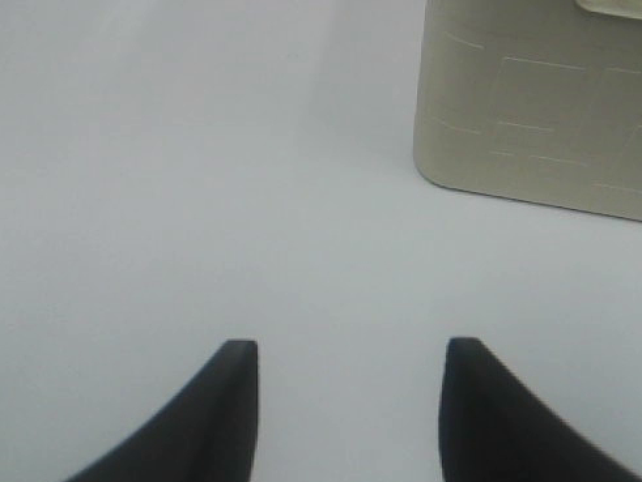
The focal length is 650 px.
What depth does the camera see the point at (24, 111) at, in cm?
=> Looks like 52.9 cm.
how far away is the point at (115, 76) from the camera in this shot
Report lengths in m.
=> 0.557 m or so.
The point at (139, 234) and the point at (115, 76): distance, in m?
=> Best guess: 0.176 m.
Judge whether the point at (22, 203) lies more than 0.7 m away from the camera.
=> Nope.
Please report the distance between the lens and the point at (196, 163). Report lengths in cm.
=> Its depth is about 49.6 cm.
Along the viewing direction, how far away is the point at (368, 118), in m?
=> 0.530 m from the camera.
